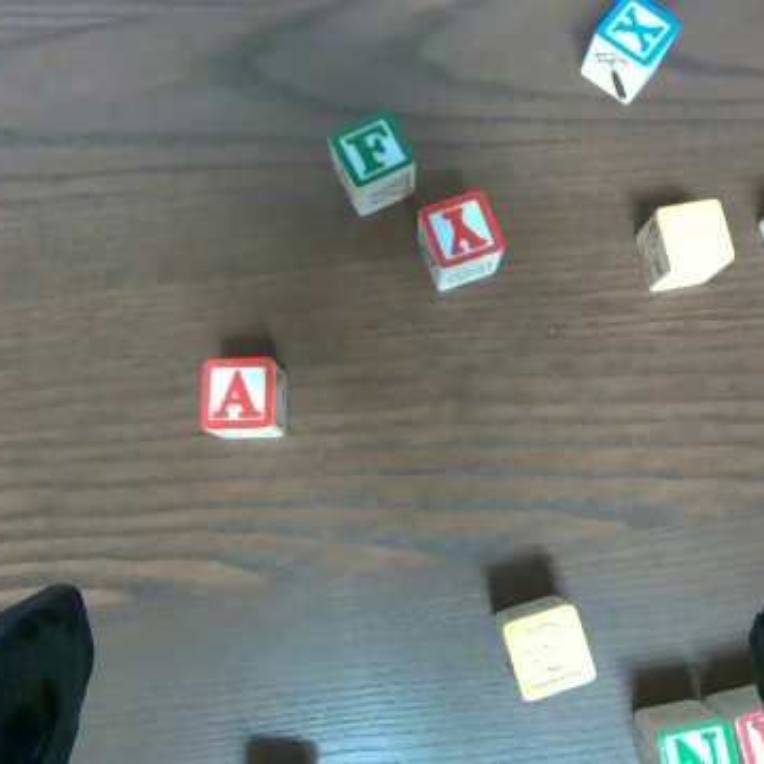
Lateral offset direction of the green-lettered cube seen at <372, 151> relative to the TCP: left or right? Left
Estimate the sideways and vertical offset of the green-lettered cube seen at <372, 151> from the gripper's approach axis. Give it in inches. Left by 0.8 in, up by 1.1 in
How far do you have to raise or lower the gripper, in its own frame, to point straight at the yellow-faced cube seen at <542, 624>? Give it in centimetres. Down by 13.4 cm
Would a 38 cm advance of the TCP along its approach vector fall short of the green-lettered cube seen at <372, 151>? Nope
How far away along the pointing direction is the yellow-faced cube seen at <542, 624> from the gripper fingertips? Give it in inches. 5.2 in
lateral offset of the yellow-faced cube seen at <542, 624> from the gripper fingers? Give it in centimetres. Right by 5.0 cm
